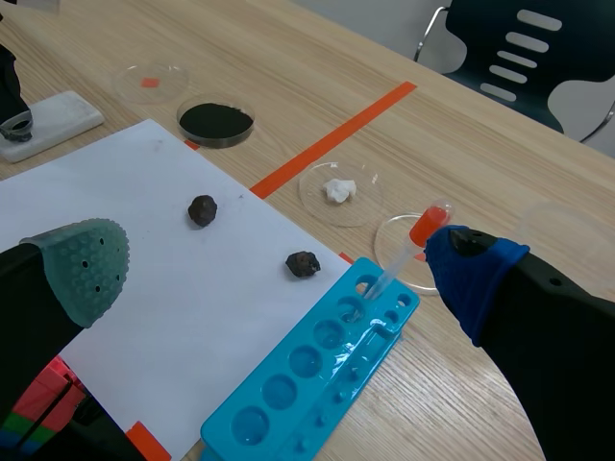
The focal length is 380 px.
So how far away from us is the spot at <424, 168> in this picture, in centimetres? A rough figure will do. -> I'd say 43 centimetres.
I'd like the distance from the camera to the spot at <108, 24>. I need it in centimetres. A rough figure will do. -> Somewhere near 54 centimetres.
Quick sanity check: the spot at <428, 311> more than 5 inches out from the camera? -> Yes
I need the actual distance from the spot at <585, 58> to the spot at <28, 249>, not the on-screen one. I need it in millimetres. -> Straight line: 1168 millimetres.
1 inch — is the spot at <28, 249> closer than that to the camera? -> No
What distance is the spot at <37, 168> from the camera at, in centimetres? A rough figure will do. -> 36 centimetres from the camera.
